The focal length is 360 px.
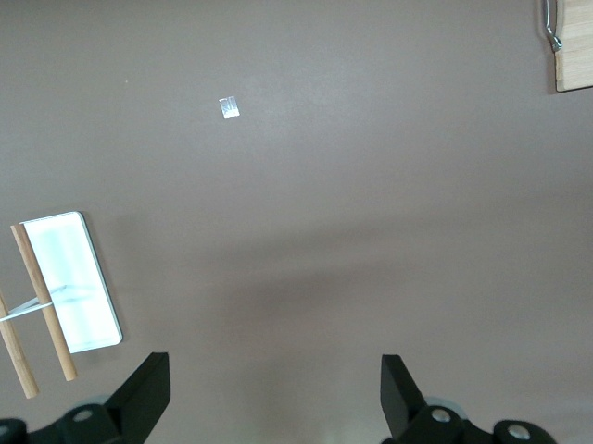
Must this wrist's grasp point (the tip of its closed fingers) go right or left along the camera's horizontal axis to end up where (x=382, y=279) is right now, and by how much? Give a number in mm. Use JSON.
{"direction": "right", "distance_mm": 151}

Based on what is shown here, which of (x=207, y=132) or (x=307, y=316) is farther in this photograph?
(x=307, y=316)

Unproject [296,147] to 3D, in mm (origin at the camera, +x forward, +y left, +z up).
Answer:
(570, 5, 124)

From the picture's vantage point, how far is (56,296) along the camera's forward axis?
607 millimetres

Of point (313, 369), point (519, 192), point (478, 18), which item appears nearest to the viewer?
point (478, 18)

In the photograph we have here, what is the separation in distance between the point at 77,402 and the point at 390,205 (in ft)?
2.17

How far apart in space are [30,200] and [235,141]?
1.158 ft

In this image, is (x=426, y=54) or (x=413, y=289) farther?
(x=413, y=289)

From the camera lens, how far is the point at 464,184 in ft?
1.91

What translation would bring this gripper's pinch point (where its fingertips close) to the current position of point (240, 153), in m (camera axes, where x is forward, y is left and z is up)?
(0.407, 0.083, 0.178)

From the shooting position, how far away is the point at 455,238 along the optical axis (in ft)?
1.96

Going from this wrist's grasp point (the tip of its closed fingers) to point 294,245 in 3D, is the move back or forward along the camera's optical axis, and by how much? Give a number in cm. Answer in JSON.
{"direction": "forward", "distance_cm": 43.4}

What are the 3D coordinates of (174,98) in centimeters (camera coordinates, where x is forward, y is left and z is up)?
(55.5, 19.4, 19.8)

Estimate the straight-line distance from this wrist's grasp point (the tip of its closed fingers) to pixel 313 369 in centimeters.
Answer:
51.5

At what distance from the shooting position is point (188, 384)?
2.113 feet

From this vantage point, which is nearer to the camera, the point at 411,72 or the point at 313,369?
the point at 411,72

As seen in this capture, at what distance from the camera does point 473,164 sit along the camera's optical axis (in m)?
0.58

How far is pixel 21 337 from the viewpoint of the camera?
2.050 ft

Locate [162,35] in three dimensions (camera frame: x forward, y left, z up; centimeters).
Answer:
(53.8, 20.7, 28.8)

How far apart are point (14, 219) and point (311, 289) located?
507 millimetres

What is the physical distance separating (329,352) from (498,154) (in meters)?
0.44

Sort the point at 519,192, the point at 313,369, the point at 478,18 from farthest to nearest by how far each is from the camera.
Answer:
the point at 313,369 → the point at 519,192 → the point at 478,18

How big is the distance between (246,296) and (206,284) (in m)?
0.07

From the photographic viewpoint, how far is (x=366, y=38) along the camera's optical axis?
54.1 centimetres

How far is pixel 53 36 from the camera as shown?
53.8 cm

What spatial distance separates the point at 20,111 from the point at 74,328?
0.37m

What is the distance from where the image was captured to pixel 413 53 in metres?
0.55
